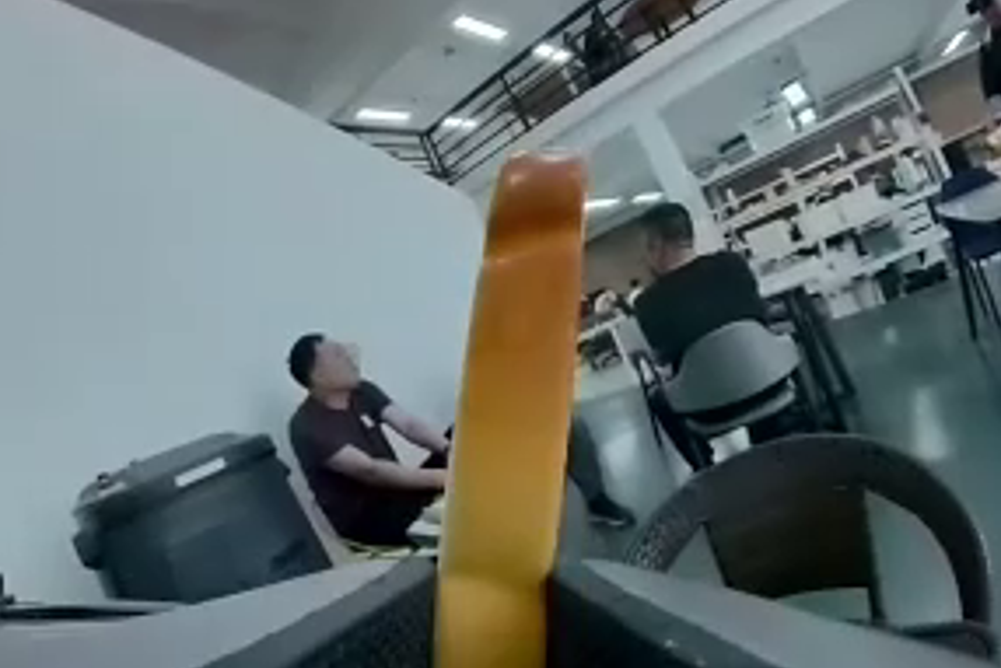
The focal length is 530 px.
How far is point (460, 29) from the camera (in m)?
6.467
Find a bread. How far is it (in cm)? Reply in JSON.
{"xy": [491, 459], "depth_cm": 10.4}
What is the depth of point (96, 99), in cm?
194.3
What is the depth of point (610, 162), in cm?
534.5
